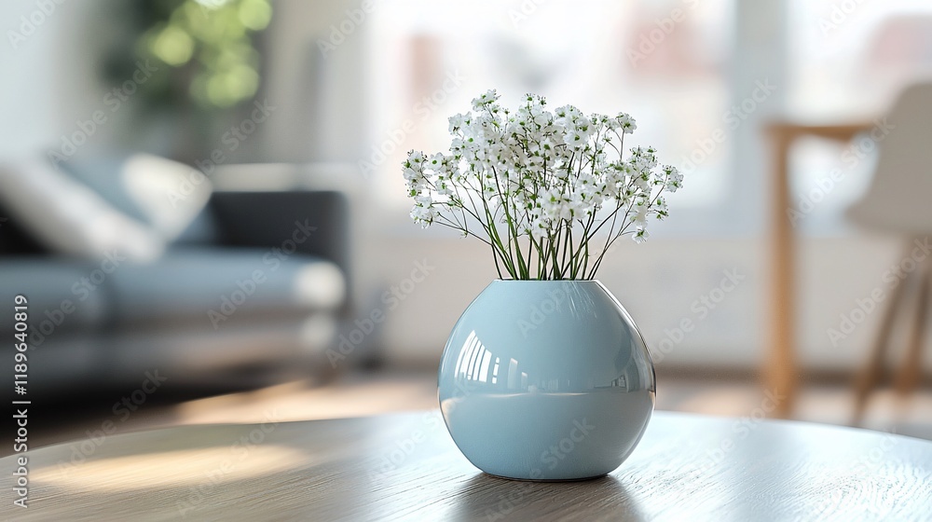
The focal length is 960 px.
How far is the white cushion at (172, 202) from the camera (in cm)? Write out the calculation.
Edges: (128, 157), (196, 218)
True size ≈ 27.8 cm
Size in the image = √((196 − 128)² + (218 − 157)²) = 91 px
Distance from the camera = focal length × true size / size in the image = 960 × 27.8 / 91 = 293.3 cm
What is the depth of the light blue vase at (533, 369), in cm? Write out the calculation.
Edges: (437, 380), (654, 380)
True size ≈ 17.4 cm
Size in the image = 654 − 437 = 217 px
Distance from the camera = focal length × true size / size in the image = 960 × 17.4 / 217 = 77.0 cm
